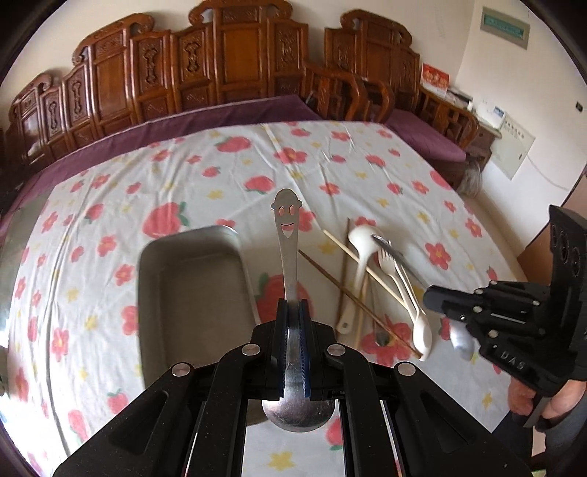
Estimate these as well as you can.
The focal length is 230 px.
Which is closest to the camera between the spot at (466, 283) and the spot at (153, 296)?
The spot at (153, 296) is closer to the camera.
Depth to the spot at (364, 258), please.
Roughly 28.5 cm from the viewpoint.
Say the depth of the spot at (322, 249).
Estimated at 30.9 cm.
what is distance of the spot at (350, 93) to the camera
70.2 cm, roughly.
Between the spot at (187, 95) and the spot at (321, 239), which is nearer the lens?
The spot at (321, 239) is closer to the camera.
